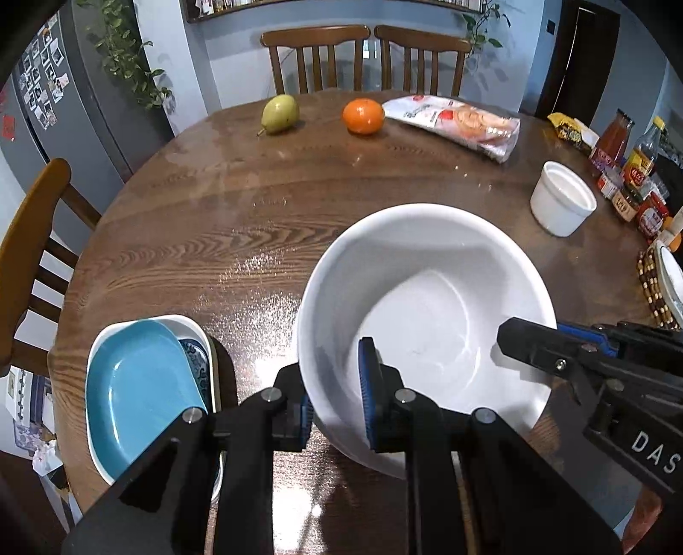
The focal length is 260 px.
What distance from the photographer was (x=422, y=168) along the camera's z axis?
0.297m

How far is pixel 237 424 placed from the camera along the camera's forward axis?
0.062 meters

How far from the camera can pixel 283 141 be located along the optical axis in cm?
33.9

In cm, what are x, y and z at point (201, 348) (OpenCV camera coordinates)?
(-10.7, 5.1, 17.3)

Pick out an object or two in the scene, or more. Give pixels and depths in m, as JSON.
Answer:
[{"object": "white dish", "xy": [192, 326], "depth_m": 0.168}, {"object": "blue plate", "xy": [136, 384], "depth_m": 0.153}]

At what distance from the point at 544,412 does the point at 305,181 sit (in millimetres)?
335

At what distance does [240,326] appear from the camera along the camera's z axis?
0.642 ft

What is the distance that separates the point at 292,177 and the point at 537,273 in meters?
0.270

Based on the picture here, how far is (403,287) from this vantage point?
0.139 meters

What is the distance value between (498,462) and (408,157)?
1.116ft

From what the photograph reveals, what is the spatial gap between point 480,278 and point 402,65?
1243 millimetres

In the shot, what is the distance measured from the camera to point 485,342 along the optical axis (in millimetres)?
126

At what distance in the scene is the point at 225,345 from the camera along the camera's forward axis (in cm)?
18.7

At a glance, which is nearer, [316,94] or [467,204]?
[467,204]

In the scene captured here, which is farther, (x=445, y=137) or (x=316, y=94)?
(x=316, y=94)

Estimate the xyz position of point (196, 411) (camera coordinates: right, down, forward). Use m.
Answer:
(-0.046, 0.041, 0.065)

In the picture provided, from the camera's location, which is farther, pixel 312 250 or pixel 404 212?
pixel 312 250

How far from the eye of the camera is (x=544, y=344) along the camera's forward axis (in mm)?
81
